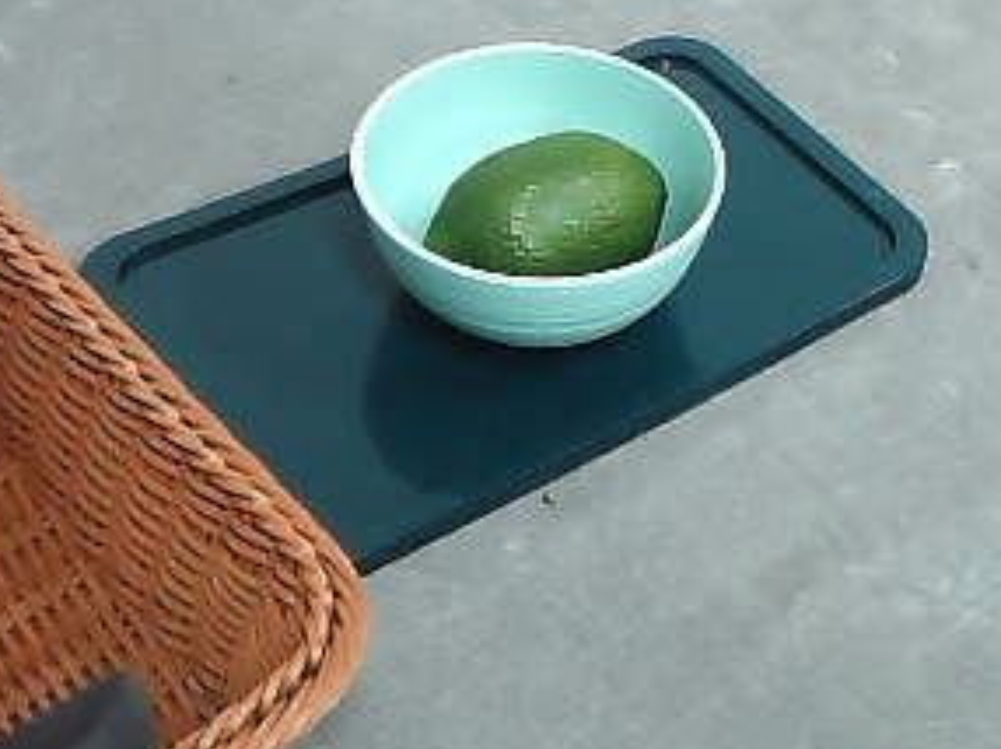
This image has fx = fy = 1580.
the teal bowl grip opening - 117 millimetres
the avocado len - 72 millimetres
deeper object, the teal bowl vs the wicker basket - The teal bowl
